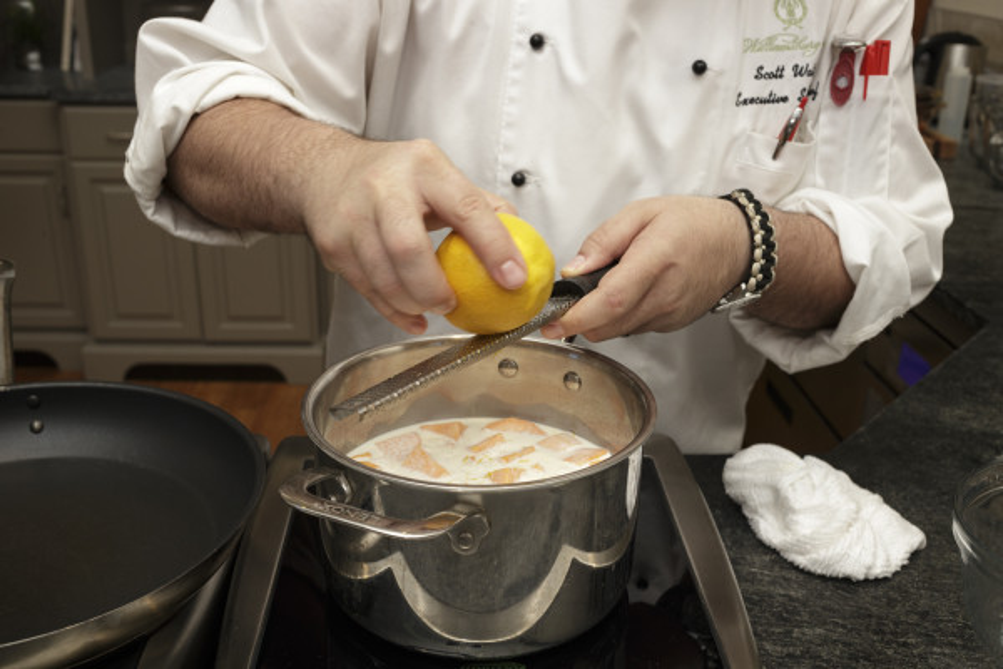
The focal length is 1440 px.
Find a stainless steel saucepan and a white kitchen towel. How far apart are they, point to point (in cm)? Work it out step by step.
Stainless steel saucepan: at (480, 529), depth ≈ 77.4 cm
White kitchen towel: at (818, 514), depth ≈ 94.6 cm
Difference across the image ≈ 21.9 cm
Depth difference = 94.6 - 77.4 = 17.2 cm
Distance = √(difference across the image² + depth difference²) = √(21.9² + 17.2²) = 27.8 cm
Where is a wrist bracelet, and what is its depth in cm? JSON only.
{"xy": [758, 253], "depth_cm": 101.3}
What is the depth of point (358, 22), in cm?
108.3
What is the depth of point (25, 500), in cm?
86.7
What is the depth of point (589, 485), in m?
0.79
